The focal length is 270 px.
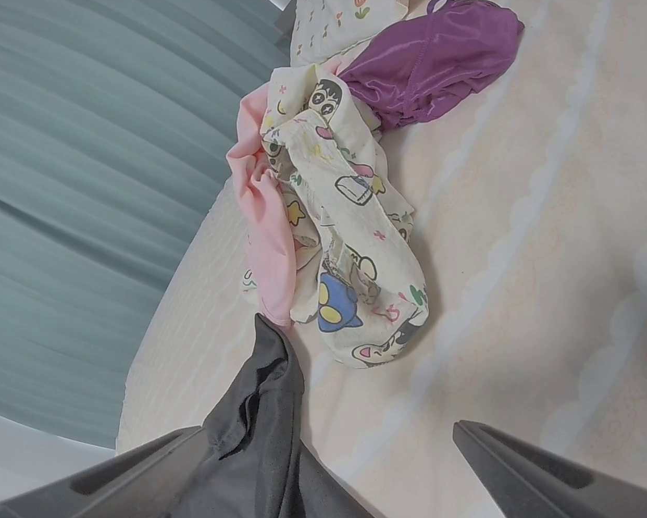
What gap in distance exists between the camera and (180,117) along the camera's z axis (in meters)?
1.179

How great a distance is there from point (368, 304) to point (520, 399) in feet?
0.338

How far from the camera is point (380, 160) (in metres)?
0.239

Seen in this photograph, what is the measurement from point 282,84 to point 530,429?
0.940 feet

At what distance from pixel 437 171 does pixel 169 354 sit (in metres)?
0.685

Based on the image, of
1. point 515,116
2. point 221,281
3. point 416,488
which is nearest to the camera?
point 416,488

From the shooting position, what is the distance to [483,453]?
62 millimetres

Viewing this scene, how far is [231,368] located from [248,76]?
1469mm

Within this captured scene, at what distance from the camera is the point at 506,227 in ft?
0.480

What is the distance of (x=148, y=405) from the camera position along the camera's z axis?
0.583 metres

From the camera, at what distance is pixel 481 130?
0.197 m

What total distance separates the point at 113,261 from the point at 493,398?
1.676 meters

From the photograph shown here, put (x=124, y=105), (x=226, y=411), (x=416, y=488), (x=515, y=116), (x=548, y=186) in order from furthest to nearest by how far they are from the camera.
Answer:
(x=124, y=105)
(x=226, y=411)
(x=515, y=116)
(x=548, y=186)
(x=416, y=488)

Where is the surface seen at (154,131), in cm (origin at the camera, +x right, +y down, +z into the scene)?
(-81.6, -64.7, 114.7)

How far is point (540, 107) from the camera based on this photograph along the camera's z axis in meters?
0.160

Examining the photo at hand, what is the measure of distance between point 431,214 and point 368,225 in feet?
0.236

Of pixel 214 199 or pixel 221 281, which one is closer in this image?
pixel 221 281

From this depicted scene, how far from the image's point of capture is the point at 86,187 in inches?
42.35

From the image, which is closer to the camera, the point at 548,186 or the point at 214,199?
the point at 548,186

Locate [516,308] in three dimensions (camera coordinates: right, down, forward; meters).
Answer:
(0.101, 0.023, 0.121)

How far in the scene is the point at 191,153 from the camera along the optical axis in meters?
1.266

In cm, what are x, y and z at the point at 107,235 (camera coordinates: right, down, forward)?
(-113.8, -15.6, 119.8)
